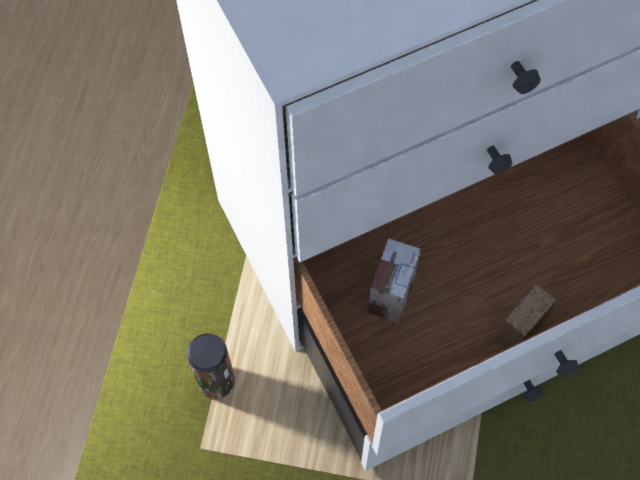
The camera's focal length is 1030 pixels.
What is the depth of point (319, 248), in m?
1.168
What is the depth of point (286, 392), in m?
1.459
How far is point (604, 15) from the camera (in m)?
1.001
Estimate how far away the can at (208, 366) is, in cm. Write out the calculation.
Actual size ≈ 4.9 cm
Edges: (193, 372), (229, 360)
Apparent size = √((229 − 193)² + (372 − 360)²) = 38 px
Distance = focal length × actual size ÷ apparent size = 1030 × 4.9 ÷ 38 = 132.8 cm
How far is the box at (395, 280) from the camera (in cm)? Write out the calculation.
Actual size ≈ 4.6 cm
Edges: (375, 274), (411, 286)
Apparent size = √((411 − 375)² + (286 − 274)²) = 38 px
Distance = focal length × actual size ÷ apparent size = 1030 × 4.6 ÷ 38 = 124.7 cm
